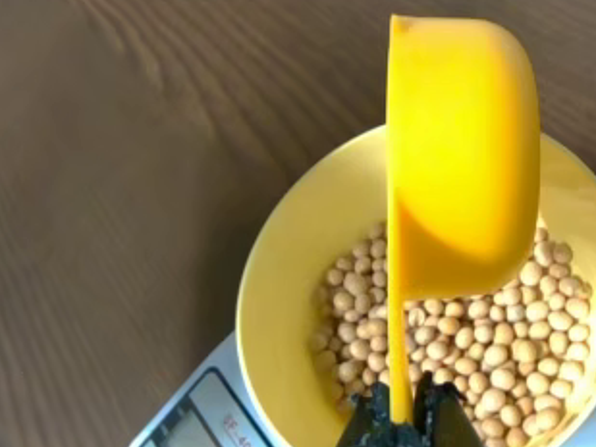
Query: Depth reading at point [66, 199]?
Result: It's about 408 mm away.
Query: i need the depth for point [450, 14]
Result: Somewhere near 339 mm.
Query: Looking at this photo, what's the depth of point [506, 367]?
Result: 190 mm, roughly.
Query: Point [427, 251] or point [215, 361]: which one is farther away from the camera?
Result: Point [215, 361] sits farther back.
